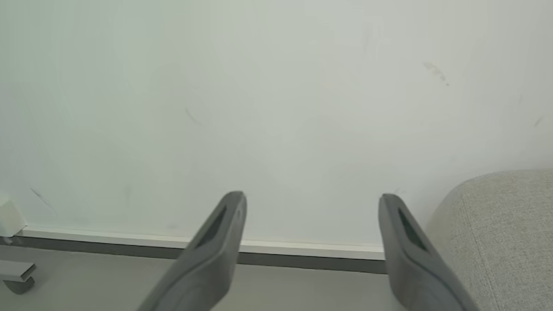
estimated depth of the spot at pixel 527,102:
19 inches
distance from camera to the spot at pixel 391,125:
22 inches
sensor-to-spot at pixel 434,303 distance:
3 inches
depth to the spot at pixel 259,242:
30 inches
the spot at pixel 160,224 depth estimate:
32 inches
